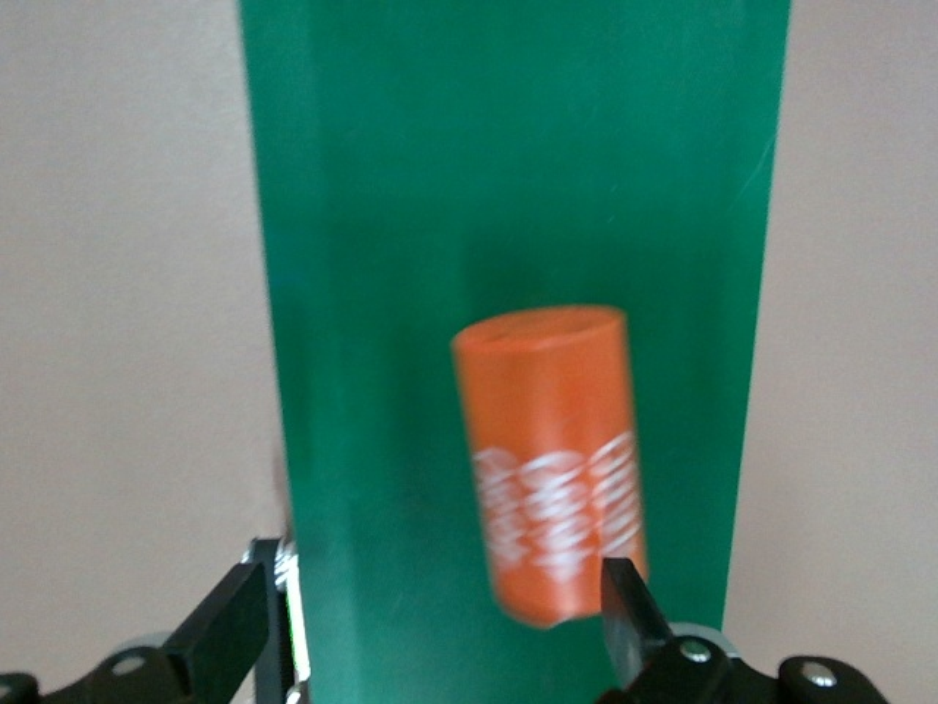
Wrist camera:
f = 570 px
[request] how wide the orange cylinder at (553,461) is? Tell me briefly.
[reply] Looks like 1.9 inches.
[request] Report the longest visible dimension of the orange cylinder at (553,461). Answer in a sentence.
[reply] My estimate is 3.6 inches.
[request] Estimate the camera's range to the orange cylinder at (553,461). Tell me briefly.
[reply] 6.2 inches.
